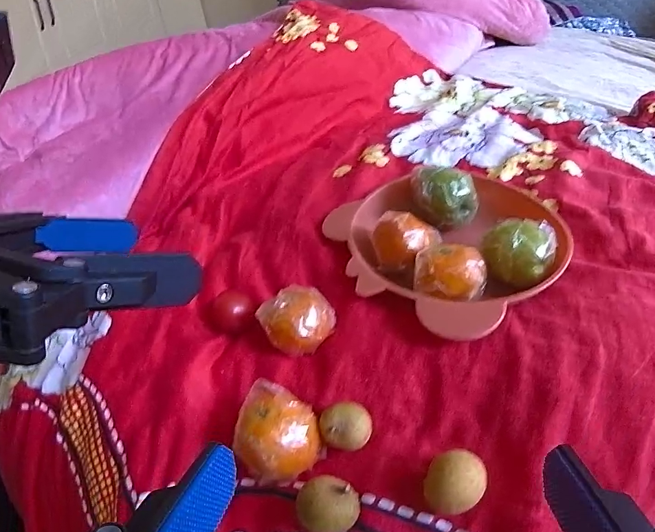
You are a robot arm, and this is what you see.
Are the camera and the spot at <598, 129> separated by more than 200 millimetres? Yes.
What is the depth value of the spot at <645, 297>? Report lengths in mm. 194 millimetres.
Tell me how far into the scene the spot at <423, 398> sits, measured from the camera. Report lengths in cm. 19.1 centimetres.
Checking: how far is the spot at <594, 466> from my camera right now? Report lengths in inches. 5.2 inches.
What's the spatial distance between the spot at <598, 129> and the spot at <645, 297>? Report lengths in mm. 253 millimetres.
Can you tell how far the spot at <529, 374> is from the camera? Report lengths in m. 0.177 metres.
